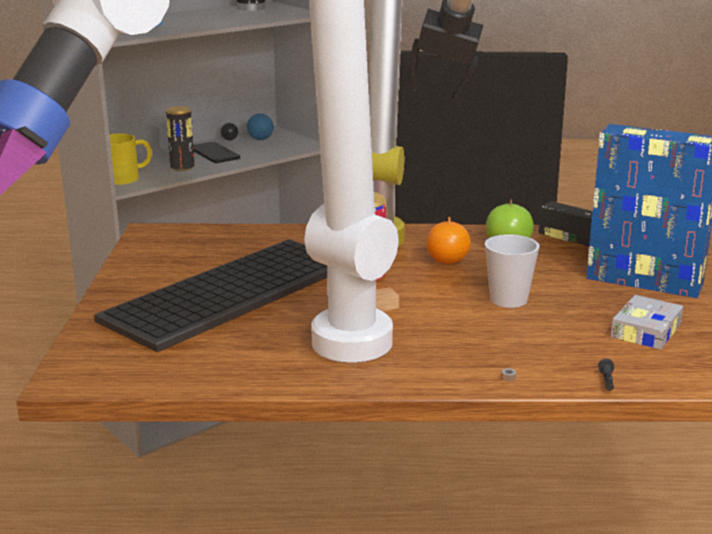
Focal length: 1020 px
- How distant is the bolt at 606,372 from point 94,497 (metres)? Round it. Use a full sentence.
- The vector from point 94,497 to the bolt at 606,372 has a length of 1.4 m.
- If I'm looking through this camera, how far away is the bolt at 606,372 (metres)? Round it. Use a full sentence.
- The camera is separated from the bolt at 606,372 by 1.2 m.
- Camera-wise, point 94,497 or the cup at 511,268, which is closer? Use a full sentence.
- Of point 94,497 and the cup at 511,268, nearest the camera position is the cup at 511,268.
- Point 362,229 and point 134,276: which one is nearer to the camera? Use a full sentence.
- Looking at point 362,229 and point 134,276, the camera sits closer to point 362,229.
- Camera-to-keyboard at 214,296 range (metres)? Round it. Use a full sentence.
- The keyboard at 214,296 is at a depth of 1.4 m.
